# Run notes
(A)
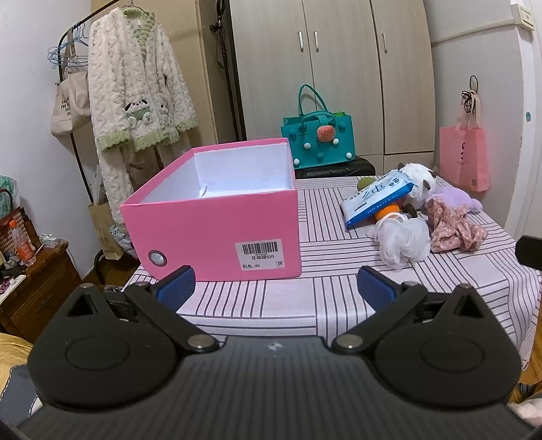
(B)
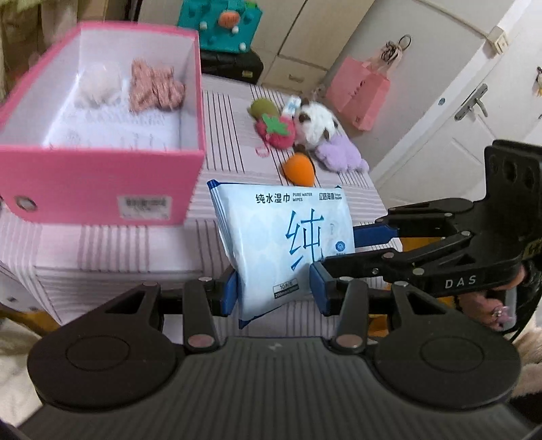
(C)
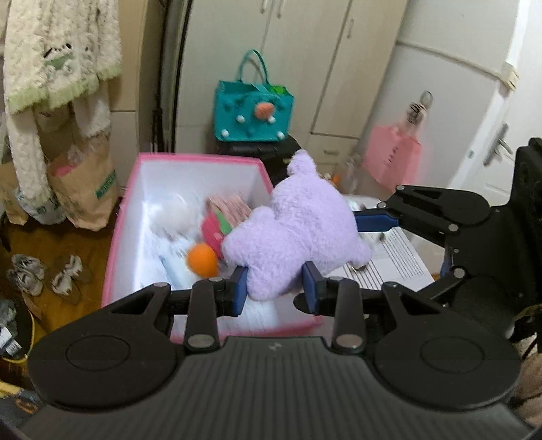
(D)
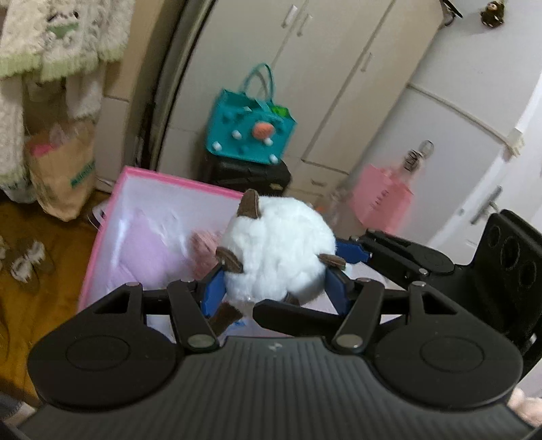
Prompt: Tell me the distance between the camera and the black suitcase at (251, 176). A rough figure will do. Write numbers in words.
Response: Ninety-six centimetres

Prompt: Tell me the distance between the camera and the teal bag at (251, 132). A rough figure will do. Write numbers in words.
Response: Eighty-seven centimetres

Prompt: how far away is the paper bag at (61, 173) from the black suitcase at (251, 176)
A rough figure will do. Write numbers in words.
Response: Seventy-four centimetres

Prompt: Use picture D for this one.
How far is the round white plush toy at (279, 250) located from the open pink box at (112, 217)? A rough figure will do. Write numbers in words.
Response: Twenty-two centimetres

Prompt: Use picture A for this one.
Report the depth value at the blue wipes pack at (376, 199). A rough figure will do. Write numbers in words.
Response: Thirty-five centimetres

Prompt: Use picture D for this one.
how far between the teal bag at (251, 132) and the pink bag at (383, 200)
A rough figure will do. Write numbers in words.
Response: Sixty-eight centimetres

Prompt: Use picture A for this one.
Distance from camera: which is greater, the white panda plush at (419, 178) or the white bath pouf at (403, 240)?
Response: The white panda plush

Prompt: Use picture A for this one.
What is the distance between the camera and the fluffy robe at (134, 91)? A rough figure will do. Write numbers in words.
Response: Seventy-nine centimetres

